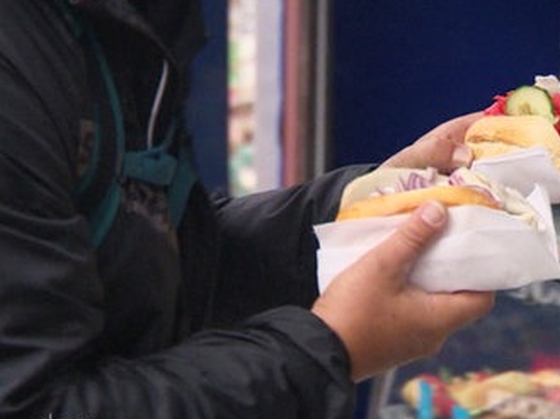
depth of the white paper wrapper seen at (457, 251) (centimeters): 145
larger of pair the white paper wrapper seen at (457, 251) and the bread roll seen at (416, 201): white paper wrapper
